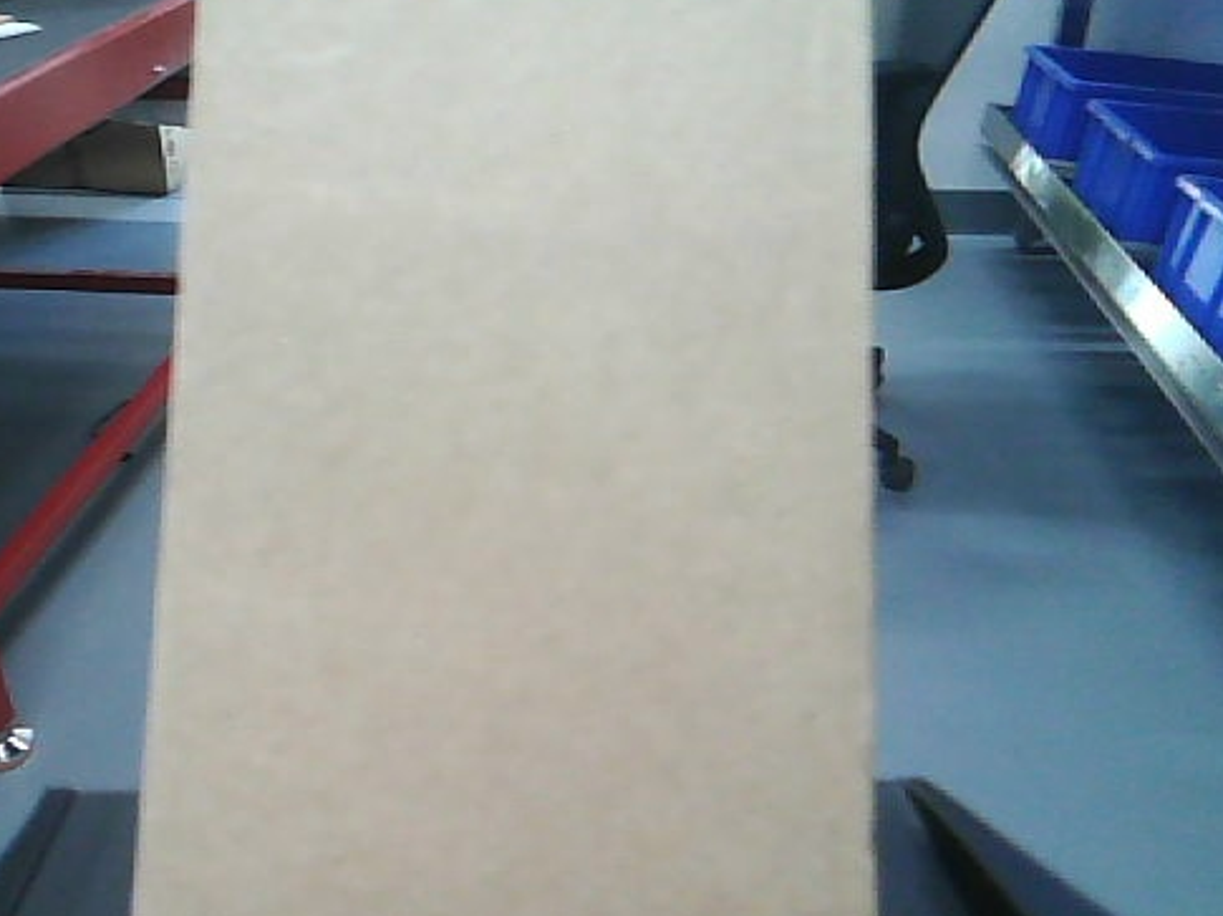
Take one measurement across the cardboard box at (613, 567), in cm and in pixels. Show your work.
Actual size ≈ 4.5 cm
Opposite edges: (160, 567), (871, 567)
Size in the image = 871 - 160 = 711 px
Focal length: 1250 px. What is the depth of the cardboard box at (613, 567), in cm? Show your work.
Depth = focal length * actual size / size in the image = 1250 * 4.5 / 711 = 7.9 cm
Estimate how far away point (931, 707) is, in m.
1.739
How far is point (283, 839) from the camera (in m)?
0.077
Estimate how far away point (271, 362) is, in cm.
7.9
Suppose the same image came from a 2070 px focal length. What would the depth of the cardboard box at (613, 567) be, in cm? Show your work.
Depth = focal length * actual size / size in the image = 2070 * 4.5 / 711 = 13.1 cm
